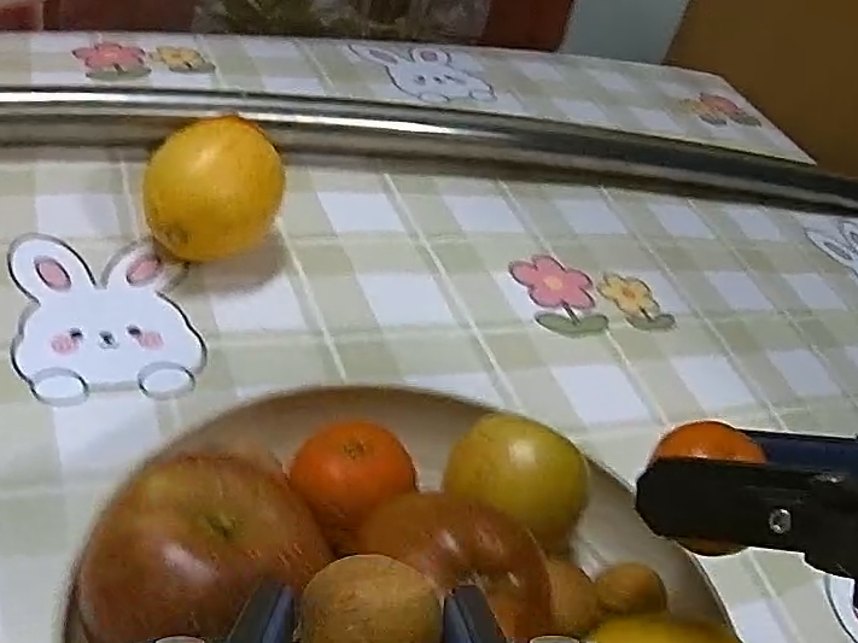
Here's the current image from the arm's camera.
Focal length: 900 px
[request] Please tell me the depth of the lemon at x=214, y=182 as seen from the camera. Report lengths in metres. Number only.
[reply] 0.335
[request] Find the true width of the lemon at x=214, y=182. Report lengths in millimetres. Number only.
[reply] 57
